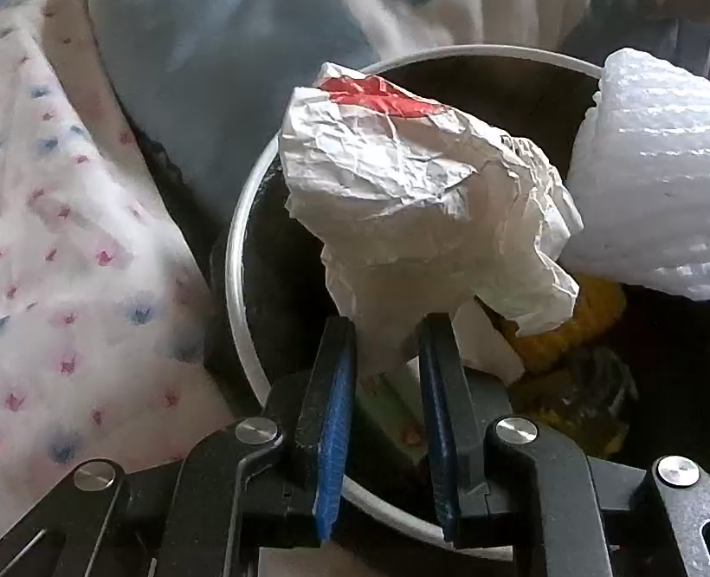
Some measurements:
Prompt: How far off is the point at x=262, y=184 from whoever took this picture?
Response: 181mm.

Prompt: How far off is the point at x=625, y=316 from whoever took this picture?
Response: 254mm.

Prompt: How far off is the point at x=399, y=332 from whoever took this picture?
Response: 121mm.

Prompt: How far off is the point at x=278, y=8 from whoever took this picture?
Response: 249mm.

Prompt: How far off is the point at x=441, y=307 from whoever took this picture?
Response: 116mm.

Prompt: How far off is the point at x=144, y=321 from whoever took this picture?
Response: 174mm.

